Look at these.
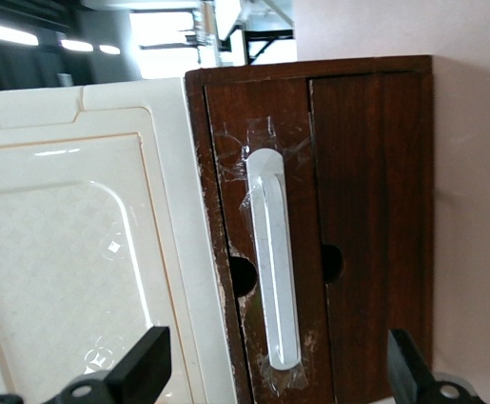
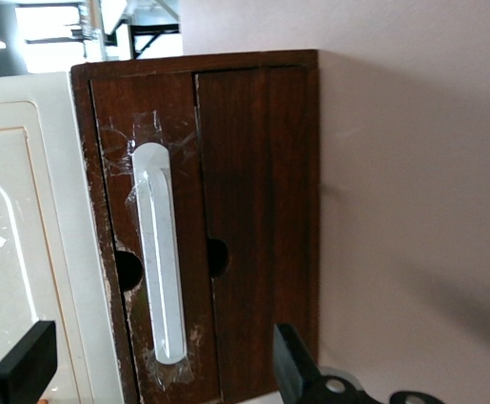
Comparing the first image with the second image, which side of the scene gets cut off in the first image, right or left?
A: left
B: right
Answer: B: right
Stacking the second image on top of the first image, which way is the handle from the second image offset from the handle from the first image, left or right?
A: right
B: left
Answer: B: left
